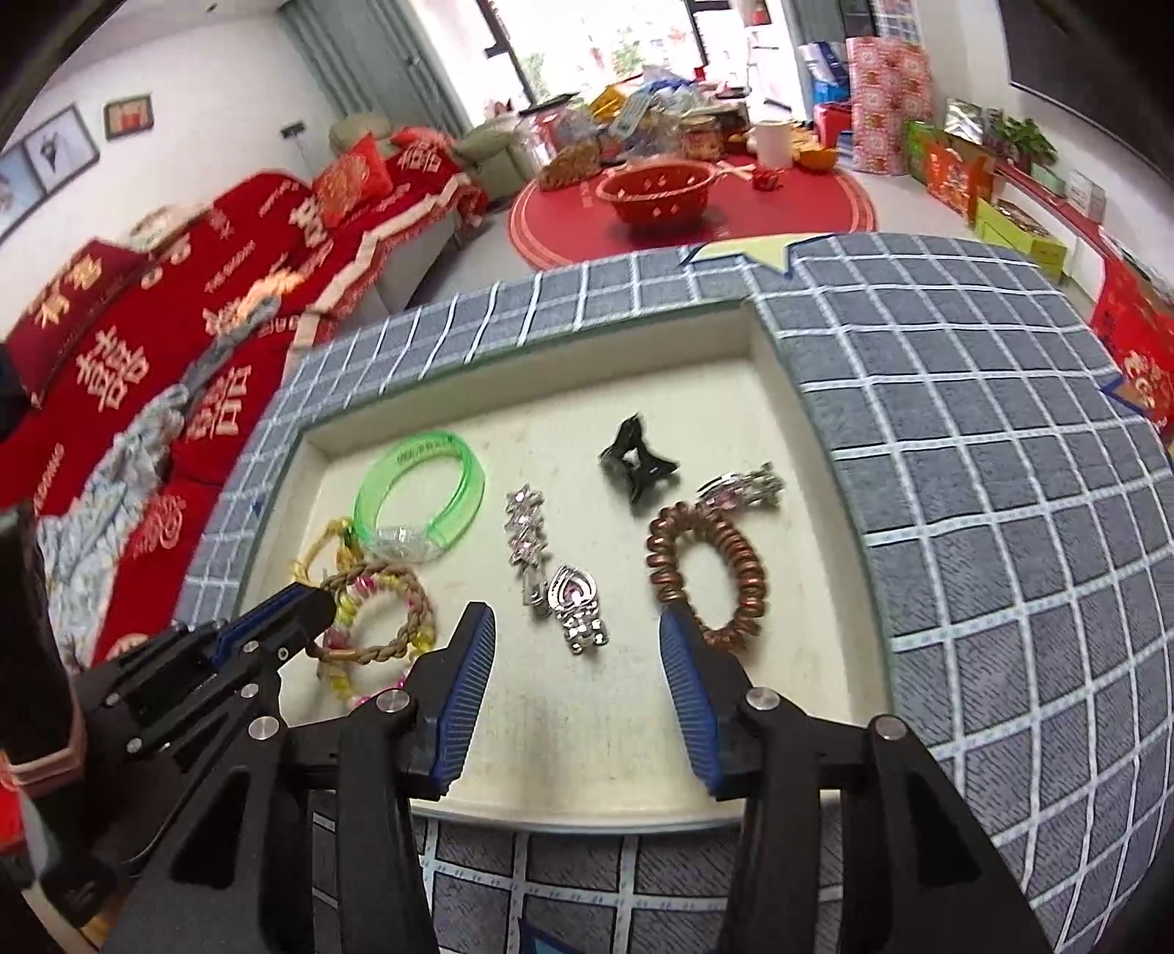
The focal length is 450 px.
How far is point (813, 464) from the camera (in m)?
0.154
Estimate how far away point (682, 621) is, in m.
0.106
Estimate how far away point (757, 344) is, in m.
0.196
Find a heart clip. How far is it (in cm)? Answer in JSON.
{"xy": [576, 606], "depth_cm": 16.9}
